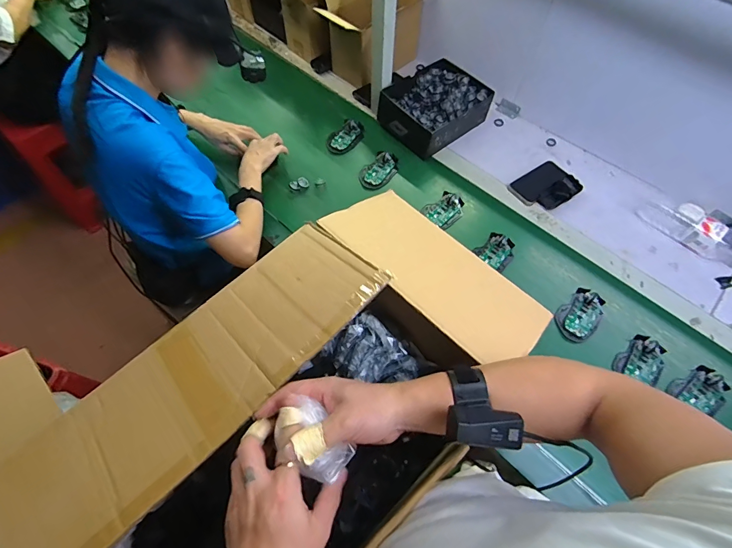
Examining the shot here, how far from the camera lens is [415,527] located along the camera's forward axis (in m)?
0.38

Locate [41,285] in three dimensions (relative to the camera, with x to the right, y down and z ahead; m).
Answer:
(-1.524, 0.053, 1.801)

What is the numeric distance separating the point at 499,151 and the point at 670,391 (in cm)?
62.4

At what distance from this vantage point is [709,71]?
2.350 feet

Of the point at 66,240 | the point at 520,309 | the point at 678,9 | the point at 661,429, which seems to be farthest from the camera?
the point at 66,240

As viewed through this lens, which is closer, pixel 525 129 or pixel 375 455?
pixel 375 455

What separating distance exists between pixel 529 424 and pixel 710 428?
5.50 inches

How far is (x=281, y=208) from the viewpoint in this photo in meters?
0.89

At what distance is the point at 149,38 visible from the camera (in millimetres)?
641

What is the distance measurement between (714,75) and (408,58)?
28.98 inches

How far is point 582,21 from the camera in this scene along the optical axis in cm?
80.6

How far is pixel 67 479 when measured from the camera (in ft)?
1.29

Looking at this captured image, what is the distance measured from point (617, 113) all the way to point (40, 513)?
1.19 meters

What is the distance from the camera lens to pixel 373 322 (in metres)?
0.58

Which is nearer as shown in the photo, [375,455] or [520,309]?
[375,455]

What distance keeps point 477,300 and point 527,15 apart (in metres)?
0.75

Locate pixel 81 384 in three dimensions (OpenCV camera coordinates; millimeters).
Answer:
(-853, 332, 1148)

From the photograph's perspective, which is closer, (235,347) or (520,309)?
(235,347)

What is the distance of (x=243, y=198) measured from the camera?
78.5 centimetres

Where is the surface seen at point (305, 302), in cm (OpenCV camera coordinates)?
(-7.5, 3.5, 47.5)

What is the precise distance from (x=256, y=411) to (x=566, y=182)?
0.83 m

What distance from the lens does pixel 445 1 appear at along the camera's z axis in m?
1.00

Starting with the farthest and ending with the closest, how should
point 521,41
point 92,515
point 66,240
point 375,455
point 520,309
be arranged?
point 66,240 > point 521,41 > point 520,309 > point 375,455 > point 92,515
